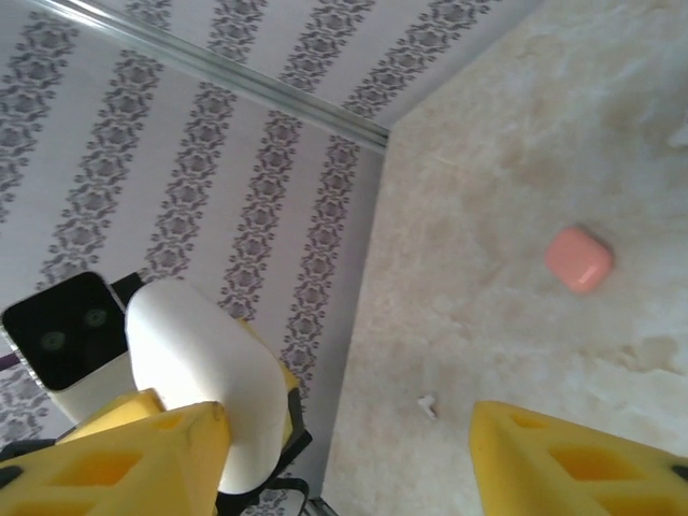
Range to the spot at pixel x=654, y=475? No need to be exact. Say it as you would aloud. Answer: Six centimetres.
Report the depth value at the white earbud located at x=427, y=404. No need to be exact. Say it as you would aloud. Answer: Fifty-one centimetres.
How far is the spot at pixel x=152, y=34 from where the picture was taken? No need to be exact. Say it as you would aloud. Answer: Seventy-four centimetres.
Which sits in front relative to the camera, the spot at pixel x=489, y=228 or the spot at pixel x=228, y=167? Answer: The spot at pixel x=489, y=228.
